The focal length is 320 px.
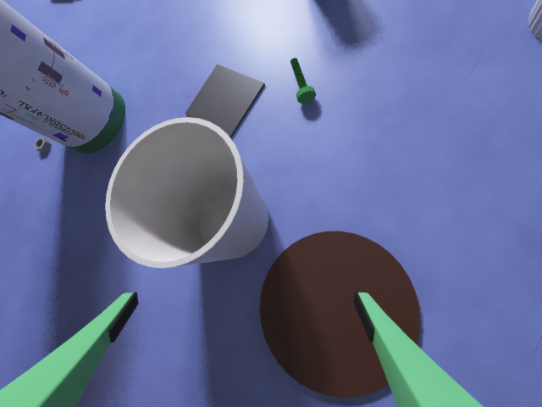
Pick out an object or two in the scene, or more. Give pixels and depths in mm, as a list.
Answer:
- cup [184,197]: 222 mm
- nut [42,144]: 309 mm
- bolt [305,91]: 230 mm
- tile [225,98]: 264 mm
- coaster [326,314]: 196 mm

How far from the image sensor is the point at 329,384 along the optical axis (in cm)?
18.5

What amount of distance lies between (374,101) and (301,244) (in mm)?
115

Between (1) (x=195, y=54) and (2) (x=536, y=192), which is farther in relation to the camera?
(1) (x=195, y=54)

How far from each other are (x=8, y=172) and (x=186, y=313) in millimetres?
254

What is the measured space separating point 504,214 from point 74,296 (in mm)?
313

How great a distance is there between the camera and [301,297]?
0.665 ft

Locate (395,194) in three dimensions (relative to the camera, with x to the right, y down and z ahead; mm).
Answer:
(81, -6, 206)

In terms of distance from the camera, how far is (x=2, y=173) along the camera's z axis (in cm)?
32.6

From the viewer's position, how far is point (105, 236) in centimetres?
26.6

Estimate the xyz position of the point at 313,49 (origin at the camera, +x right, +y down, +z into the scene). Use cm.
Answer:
(3.4, -12.3, 25.4)

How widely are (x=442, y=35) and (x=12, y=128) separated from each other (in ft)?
1.368

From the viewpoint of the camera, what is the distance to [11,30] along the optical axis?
0.203 metres

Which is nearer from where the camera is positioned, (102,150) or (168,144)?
(168,144)

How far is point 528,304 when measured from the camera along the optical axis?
6.74 inches

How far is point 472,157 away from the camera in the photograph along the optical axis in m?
0.199

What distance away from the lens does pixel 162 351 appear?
22.5 cm
